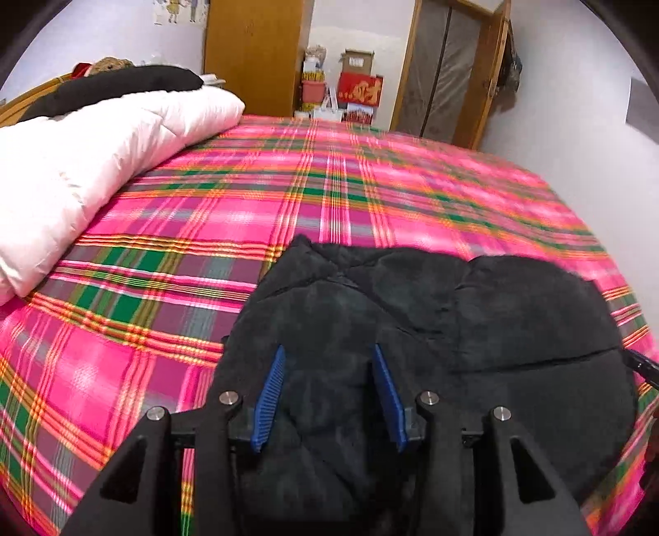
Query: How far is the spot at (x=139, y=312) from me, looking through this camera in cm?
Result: 21.9
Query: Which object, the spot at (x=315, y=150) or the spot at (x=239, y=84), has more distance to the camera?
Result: spot at (x=239, y=84)
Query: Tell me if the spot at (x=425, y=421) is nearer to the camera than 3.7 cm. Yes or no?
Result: No
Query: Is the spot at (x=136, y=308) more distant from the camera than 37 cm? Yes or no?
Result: No
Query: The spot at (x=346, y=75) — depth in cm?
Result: 171.3
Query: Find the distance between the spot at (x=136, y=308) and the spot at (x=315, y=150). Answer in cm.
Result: 55.3
